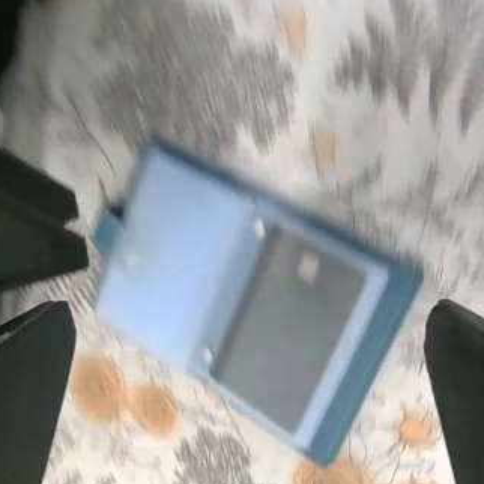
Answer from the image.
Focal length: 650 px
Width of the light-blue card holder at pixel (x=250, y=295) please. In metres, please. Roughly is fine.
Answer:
About 0.10 m, judging by the image.
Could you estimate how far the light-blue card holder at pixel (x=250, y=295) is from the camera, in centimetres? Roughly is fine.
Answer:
Approximately 31 cm.
